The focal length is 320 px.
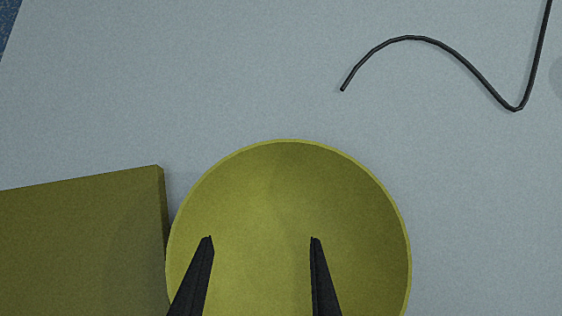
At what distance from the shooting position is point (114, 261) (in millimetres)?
260

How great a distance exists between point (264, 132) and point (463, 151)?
197 mm

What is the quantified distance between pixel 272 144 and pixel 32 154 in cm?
22.9

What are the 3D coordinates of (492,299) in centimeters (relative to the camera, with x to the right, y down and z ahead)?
(18.8, 12.6, 28.6)

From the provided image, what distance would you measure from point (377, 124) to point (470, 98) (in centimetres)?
10.4

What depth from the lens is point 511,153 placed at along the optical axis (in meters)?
0.32

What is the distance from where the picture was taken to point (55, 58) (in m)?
0.33

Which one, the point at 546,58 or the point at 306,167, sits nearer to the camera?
the point at 306,167

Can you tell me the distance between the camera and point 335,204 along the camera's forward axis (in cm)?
28.9

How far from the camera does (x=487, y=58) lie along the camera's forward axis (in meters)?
0.35

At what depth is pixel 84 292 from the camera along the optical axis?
9.99 inches

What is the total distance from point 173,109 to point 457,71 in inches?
11.72

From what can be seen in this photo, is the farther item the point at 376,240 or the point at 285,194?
the point at 285,194

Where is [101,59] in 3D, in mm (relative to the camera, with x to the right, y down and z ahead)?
(-182, -100, 327)

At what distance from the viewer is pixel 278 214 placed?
293 millimetres

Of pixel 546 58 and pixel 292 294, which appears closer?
pixel 292 294

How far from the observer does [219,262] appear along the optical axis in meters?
0.27

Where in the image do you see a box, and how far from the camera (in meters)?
[86,246], 0.262 meters

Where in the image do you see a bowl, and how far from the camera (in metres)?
(277, 225), 0.290 metres
